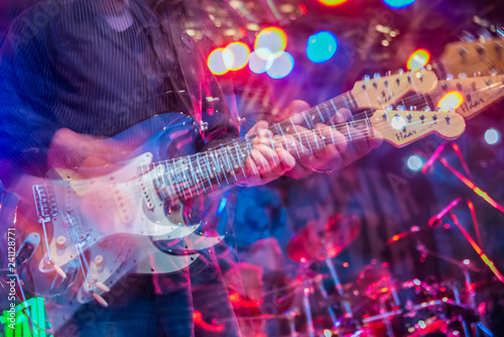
What's the camera's distance to point 447,32? Answer: Around 1793 mm
How far does the camera sit from the guitar bridge at 44,201? Answer: Around 922 mm
What's the depth of the headstock at 415,125 in this frame? Answer: Around 940 mm
I need the actual distance from the guitar bridge at 44,201 to the cymbal at 324,238, not the on-screen one. Answer: Around 1327 mm
Which would the camera see as farther away: the fretboard at 236,156 or the cymbal at 324,238? Answer: The cymbal
Distance from the headstock at 415,125 to the fretboard at 236,156? Answer: Around 365 mm
Find the depth of point 489,135. Answer: Around 2265 mm
